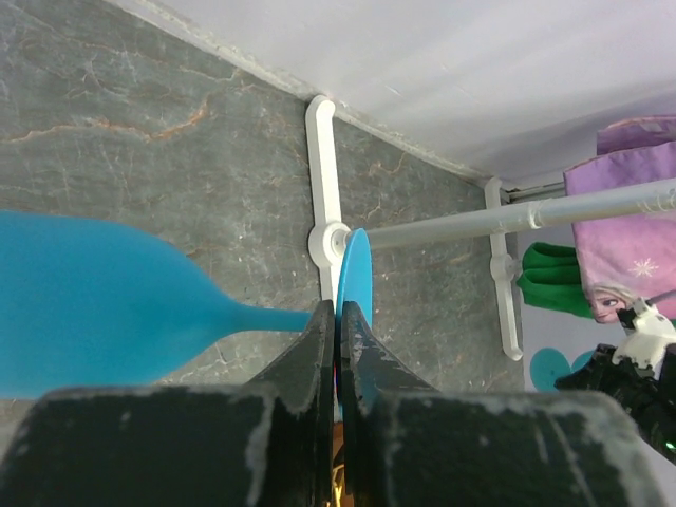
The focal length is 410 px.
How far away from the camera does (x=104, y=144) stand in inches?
13.96

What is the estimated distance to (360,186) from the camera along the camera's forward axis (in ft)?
1.913

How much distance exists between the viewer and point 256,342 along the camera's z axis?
43.7 centimetres

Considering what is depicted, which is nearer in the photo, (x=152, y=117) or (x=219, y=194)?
(x=152, y=117)

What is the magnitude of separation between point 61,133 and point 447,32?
1.195 feet

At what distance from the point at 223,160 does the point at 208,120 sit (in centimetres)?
4.2

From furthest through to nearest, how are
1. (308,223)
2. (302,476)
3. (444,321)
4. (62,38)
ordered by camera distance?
(444,321)
(308,223)
(62,38)
(302,476)

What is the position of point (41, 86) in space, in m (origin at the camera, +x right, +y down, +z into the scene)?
(-0.243, -0.134, 0.327)

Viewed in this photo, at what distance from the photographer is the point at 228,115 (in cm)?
44.5

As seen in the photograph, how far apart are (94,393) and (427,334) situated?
650 mm

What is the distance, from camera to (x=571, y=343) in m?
0.859

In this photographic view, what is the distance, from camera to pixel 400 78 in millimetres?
485

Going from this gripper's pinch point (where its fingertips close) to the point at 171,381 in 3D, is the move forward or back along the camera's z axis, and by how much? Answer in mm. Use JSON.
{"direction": "forward", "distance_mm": 222}

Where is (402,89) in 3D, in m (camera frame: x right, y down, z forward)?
(0.072, -0.202, 0.507)

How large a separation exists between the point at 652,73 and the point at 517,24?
20.6 cm

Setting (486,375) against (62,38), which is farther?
(486,375)

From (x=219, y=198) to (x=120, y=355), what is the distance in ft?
1.015

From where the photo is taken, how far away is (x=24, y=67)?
0.321m

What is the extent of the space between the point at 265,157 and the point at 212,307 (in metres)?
0.350

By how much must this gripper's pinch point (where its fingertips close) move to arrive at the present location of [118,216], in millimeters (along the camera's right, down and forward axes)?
(-195, -51, 208)

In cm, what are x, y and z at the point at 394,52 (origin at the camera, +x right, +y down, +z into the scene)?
(5.3, -21.5, 44.0)

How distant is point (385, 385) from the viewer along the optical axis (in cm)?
7.6

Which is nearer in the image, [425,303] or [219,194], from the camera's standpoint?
[219,194]

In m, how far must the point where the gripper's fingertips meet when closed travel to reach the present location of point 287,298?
0.332

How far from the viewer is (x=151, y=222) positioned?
14.78 inches

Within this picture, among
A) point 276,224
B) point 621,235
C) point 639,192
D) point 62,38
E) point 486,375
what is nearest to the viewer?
point 639,192

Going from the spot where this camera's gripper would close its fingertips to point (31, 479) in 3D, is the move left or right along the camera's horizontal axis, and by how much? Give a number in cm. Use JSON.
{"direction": "left", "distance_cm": 2.0}
